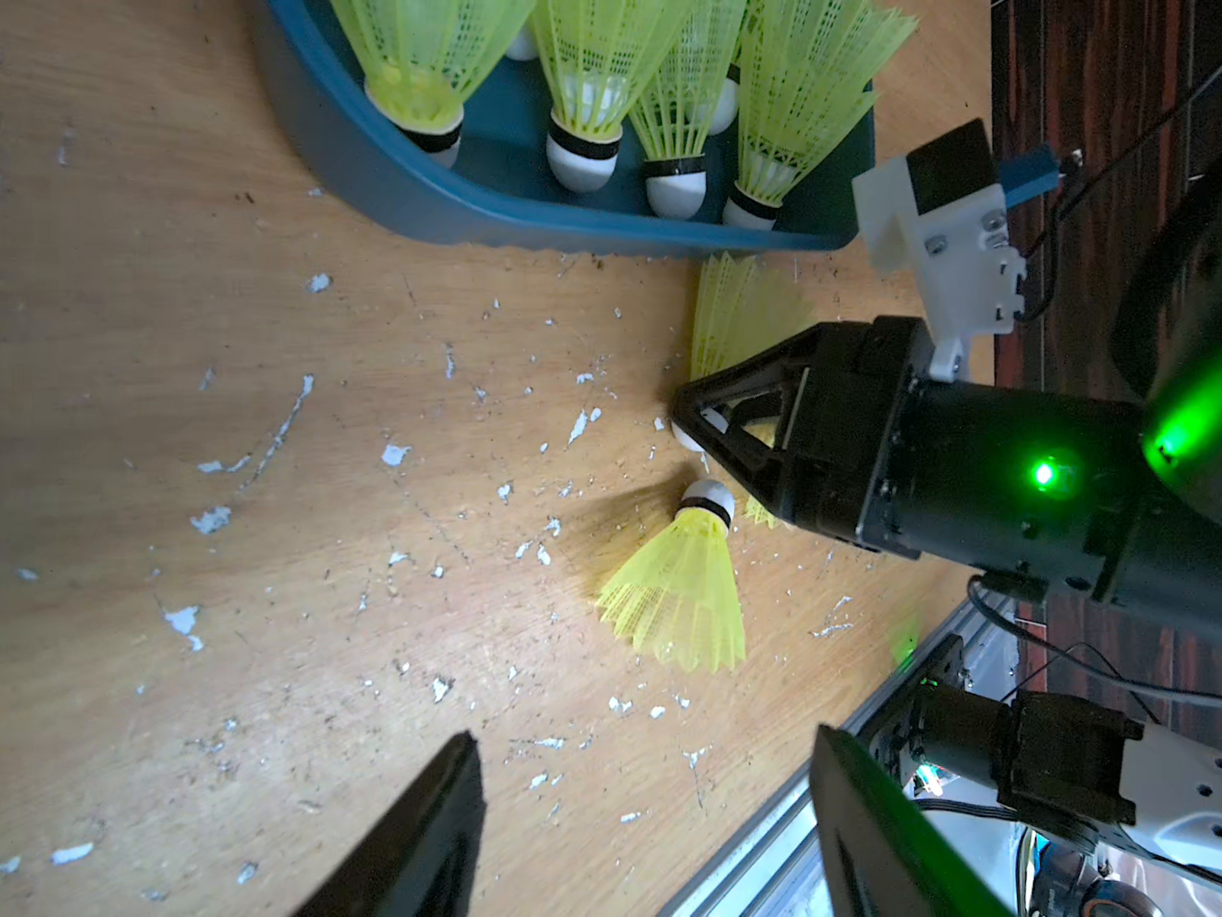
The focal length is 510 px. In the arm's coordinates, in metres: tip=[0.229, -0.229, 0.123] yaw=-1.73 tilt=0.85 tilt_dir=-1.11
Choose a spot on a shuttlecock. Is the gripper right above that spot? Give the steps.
Shuttlecock: pixel (670, 600)
Going straight down, the gripper lands at: (412, 615)
Offset right in the image ≈ 0.110 m
Offset up in the image ≈ -0.012 m, after correcting for the viewing angle (in raw pixels, the point is above the landing spot)
Image right, in the arm's axes = (cos(yaw), sin(yaw)) = (cos(-1.73), sin(-1.73)) = (-0.159, -0.987)
Image up, in the arm's axes = (-sin(yaw), cos(yaw)) = (0.987, -0.159)
Move = offset right × image right + offset up × image up = 0.110 × (-0.159, -0.987) + (-0.012) × (0.987, -0.159) = (-0.029, -0.107) m
Goal = tip + move = (0.229, -0.229) + (-0.029, -0.107) = (0.200, -0.336) m
Distance to move = √((-0.029)² + (-0.107)²) = 0.111 m
Lined up (within 0.02 m)? 0.111 ≥ 0.02, so no
